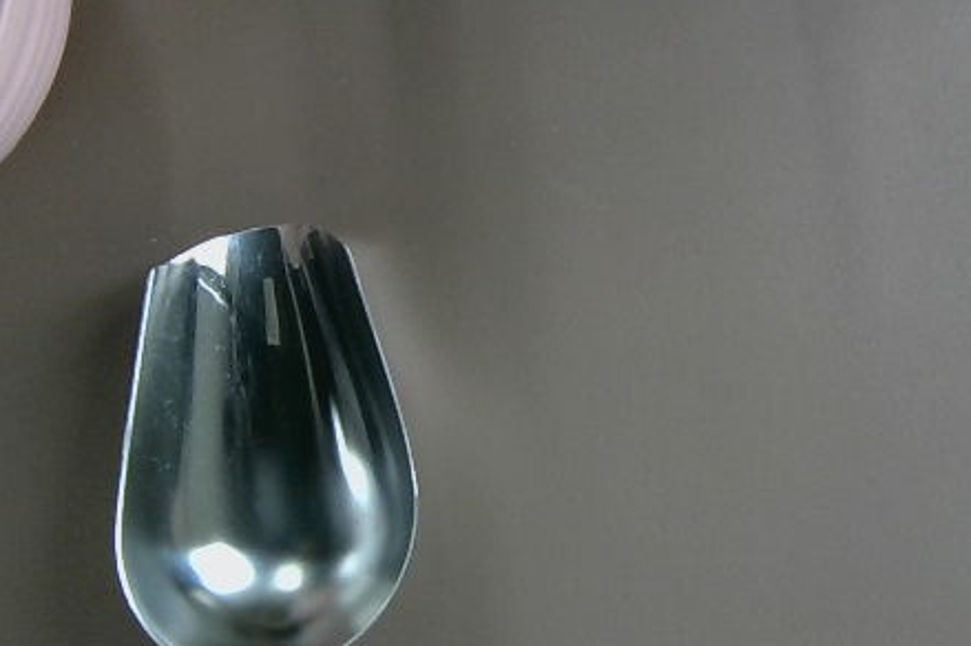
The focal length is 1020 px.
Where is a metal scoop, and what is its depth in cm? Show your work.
Pixel: (264, 532)
Edge pixels: (123, 471), (415, 505)
Apparent span = √((415 - 123)² + (505 - 471)²) = 294 px
Real span ≈ 9.7 cm
Depth = focal length × real span / apparent span = 1020 × 9.7 / 294 = 33.7 cm
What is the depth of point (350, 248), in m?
0.371
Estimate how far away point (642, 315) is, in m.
0.372
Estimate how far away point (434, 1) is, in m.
0.376
